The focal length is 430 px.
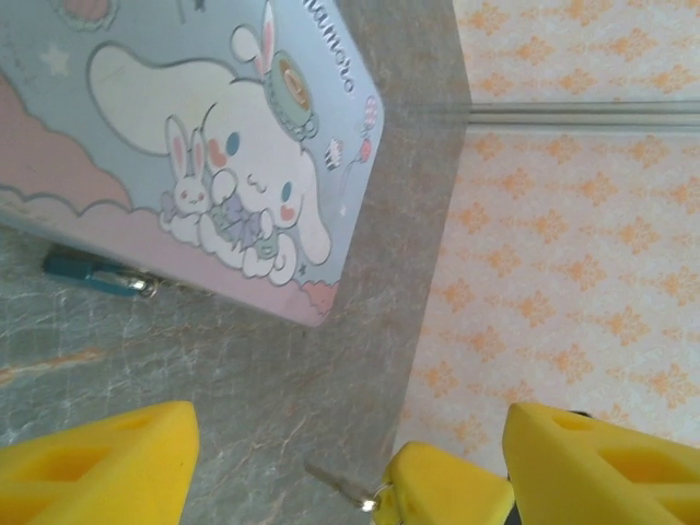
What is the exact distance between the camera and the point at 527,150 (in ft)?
2.482

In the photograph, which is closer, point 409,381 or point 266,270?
point 266,270

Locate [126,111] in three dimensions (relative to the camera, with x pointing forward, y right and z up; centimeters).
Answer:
(10.4, -5.3, 3.7)

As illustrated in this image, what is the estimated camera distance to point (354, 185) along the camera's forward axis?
22.1 cm

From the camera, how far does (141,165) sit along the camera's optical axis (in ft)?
0.362

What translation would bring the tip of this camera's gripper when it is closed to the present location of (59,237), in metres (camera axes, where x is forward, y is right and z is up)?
(0.007, -0.068, 0.041)

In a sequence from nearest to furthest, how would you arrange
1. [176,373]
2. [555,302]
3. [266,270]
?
[266,270]
[176,373]
[555,302]

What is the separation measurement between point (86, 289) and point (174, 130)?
100mm

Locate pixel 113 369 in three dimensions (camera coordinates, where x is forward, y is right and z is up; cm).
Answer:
(19.7, -10.7, -4.9)

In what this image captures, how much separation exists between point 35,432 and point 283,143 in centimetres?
15.1

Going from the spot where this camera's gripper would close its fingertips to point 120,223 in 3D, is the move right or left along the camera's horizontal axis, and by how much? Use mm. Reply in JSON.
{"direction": "left", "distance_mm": 57}

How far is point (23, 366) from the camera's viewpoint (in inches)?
6.38

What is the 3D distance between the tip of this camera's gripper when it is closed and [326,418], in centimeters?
33.9

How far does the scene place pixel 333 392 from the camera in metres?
0.415

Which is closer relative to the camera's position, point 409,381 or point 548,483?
point 548,483

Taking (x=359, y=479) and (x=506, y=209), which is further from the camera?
(x=506, y=209)

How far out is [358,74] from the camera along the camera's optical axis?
20.5cm

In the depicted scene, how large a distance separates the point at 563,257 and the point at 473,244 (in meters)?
0.144

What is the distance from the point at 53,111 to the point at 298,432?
1.078 feet

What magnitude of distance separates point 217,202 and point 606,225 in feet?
2.312

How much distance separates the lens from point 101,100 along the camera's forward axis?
0.098 m

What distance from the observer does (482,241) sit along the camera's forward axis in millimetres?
741

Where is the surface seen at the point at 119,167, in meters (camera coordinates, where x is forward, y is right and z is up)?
(0.105, -0.055, 0.024)

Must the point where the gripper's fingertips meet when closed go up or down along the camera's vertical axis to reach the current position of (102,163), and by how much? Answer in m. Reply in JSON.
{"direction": "up", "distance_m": 0.058}

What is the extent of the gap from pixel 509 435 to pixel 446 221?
709mm

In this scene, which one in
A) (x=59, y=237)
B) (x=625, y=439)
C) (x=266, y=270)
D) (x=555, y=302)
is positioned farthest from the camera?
(x=555, y=302)

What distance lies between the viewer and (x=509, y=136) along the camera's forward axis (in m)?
0.776
